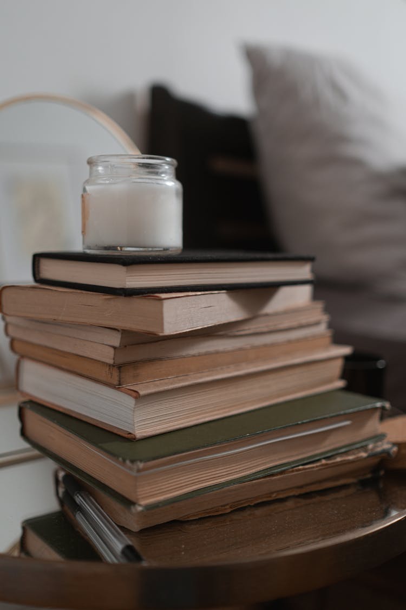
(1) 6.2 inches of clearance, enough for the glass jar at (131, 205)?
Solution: Yes.
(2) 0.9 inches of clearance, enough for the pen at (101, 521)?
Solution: Yes.
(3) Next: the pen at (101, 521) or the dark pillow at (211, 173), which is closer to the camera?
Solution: The pen.
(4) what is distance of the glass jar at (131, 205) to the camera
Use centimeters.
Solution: 58.9 centimeters.
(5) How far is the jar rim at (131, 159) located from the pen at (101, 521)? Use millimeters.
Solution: 229 millimeters.
